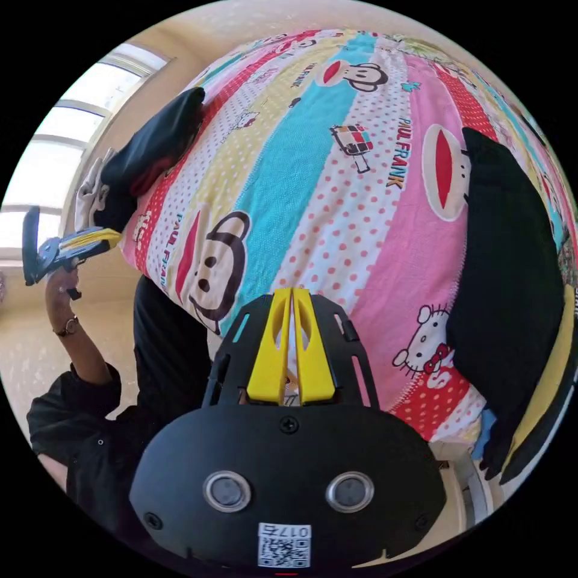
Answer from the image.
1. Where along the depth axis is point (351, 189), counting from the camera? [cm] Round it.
20 cm, roughly.
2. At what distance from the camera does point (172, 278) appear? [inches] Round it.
About 12 in.
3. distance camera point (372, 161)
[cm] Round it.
19 cm or so.
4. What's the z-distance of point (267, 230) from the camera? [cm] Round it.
Somewhere near 23 cm.
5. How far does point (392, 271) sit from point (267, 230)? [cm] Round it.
Roughly 18 cm in a straight line.
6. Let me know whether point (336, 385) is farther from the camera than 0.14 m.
No
